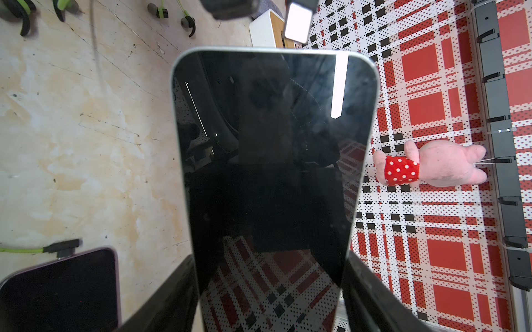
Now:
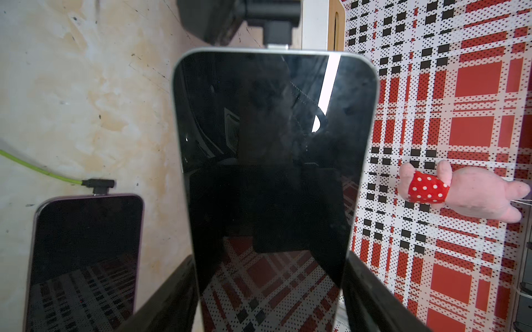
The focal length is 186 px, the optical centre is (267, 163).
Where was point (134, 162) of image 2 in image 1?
[99, 215]
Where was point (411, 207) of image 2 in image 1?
[394, 190]
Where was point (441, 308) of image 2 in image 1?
[445, 281]
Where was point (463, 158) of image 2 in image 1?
[426, 135]
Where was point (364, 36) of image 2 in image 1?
[315, 45]
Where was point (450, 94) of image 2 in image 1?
[400, 80]
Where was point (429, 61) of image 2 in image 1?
[376, 55]
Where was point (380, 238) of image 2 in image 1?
[373, 228]
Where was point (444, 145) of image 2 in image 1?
[407, 126]
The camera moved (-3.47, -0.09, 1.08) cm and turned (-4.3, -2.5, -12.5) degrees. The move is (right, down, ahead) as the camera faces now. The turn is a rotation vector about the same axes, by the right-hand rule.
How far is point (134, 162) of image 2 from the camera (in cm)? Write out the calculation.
Match in image 1: (99, 215)
Lens distortion: small
With the camera's turn undone = (99, 215) rotated by (4.3, 2.5, 12.5) degrees = (109, 164)
Shift in x = 109 − 134 = -25 px
Pixels from centre = 109 − 267 = -158 px
Depth = (focal length × move right − pixels from centre × move ahead) ÷ shift = (186 × (-3.47) − (-158) × 1.08) ÷ (-25) = (-645.42 − (-170.64)) ÷ (-25) = -474.78 ÷ (-25) = 19.0 cm
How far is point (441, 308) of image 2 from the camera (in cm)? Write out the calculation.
Match in image 1: (445, 281)
Lens distortion: small, but non-square pixels can throw off triangulation
Depth by eye ≈ 48.1 cm
